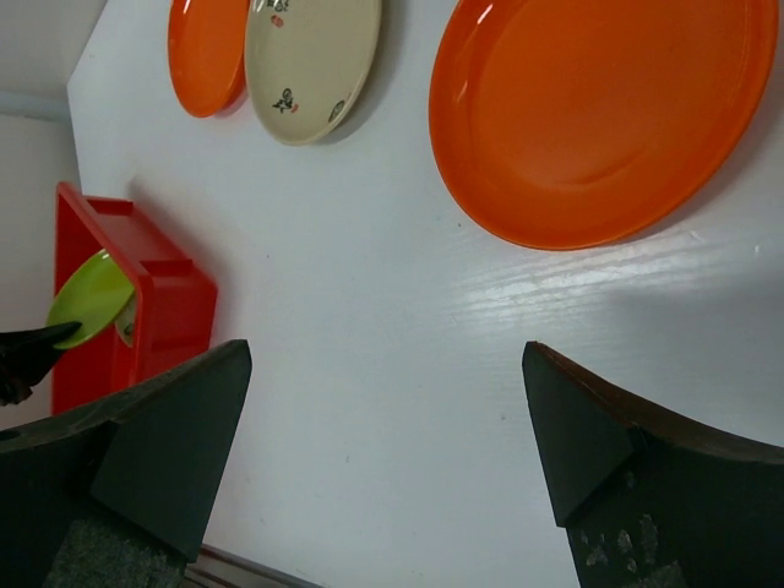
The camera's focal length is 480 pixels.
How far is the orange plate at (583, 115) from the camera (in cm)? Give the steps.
Real span ≈ 14.5 cm
Edge pixels: (430, 124), (746, 124)
Apparent span = 746 − 430 = 316 px
Depth = focal length × real span / apparent span = 480 × 14.5 / 316 = 22.0 cm
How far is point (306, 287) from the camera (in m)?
0.376
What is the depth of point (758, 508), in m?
0.051
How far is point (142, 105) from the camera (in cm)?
57.5
